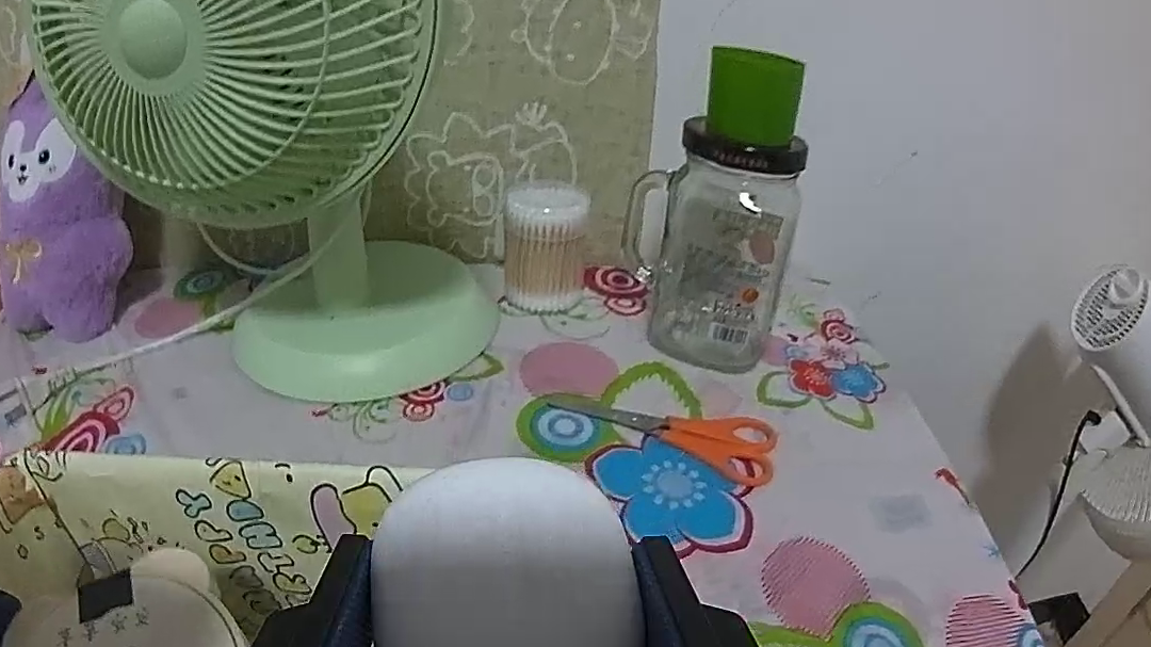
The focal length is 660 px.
If I'm facing the camera, should I look to my left or right of the purple plush to find the green desk fan?
a: left b: right
a
Applying a synthetic depth-of-field filter focused right near the lens, which would lose less detail, the purple plush or the green desk fan?
a: the green desk fan b: the purple plush
a
If the green desk fan tows the purple plush behind it, which way is the pair heading in the image, left or right?
a: right b: left
a
Suppose the green desk fan and the purple plush were aligned directly in front of the lens, one behind the other. Which would be hidden, the purple plush or the green desk fan?
a: the purple plush b: the green desk fan
a
